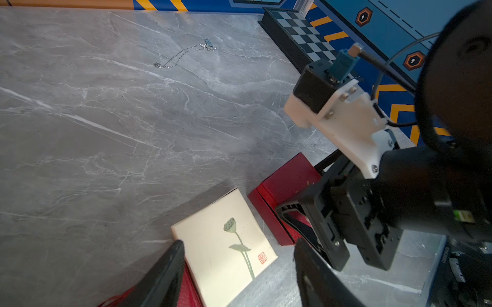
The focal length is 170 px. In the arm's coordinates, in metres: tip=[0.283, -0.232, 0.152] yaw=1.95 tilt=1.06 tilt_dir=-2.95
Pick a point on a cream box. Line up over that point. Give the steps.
Cream box: at (213, 247)
Spot straight below the gripper: (209, 256)
Gap right in the picture: about 0.003 m
Gap up in the picture: about 0.008 m
Picture right, in the arm's axes = (cos(yaw), sin(yaw)) = (cos(1.95), sin(1.95)) = (-0.370, 0.929)
Picture up, in the arm's axes = (-sin(yaw), cos(yaw)) = (-0.929, -0.370)
Move = gap right * picture right + gap up * picture up = 0.003 * (-0.370, 0.929) + 0.008 * (-0.929, -0.370) = (-0.009, 0.000) m
Goal = tip + move = (0.283, -0.232) + (-0.009, 0.000) = (0.274, -0.232) m
Distance to move = sqrt((-0.009)^2 + 0.000^2) = 0.009 m
Lined up to begin with (within 0.02 m)? 0.009 < 0.02, so yes
